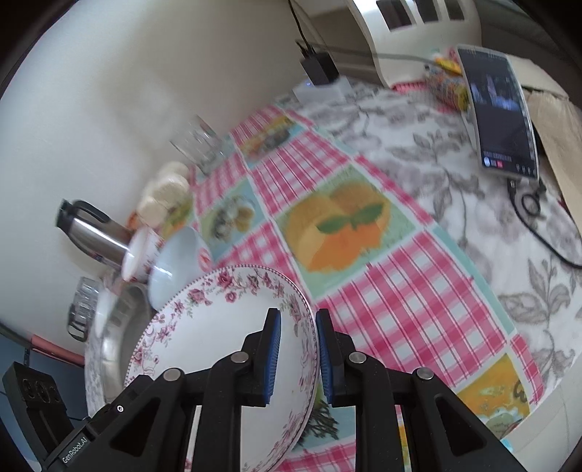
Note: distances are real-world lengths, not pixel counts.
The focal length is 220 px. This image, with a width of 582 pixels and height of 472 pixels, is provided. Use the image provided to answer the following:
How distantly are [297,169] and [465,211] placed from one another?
213mm

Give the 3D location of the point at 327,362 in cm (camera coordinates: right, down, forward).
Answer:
(1.3, 4.7, 7.3)

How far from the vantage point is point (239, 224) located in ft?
0.98

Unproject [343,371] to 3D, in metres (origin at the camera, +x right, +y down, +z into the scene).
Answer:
(0.018, 0.047, 0.066)

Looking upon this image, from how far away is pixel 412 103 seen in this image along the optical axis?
26.2 cm

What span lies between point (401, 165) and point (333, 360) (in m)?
0.22

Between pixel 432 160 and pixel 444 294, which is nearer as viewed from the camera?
pixel 444 294

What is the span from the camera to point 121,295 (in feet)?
1.00

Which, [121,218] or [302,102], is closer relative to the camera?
[302,102]

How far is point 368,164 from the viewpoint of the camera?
0.24 metres

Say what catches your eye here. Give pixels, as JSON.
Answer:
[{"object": "phone", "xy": [502, 116]}]

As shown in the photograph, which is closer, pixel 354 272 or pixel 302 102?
pixel 354 272

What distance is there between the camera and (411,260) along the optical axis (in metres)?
0.17

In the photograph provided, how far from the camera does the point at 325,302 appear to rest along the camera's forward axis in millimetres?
186

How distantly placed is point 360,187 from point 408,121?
0.14 metres

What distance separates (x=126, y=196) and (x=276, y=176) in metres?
0.55

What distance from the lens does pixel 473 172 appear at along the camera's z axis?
16.6cm

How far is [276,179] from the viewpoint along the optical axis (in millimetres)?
306
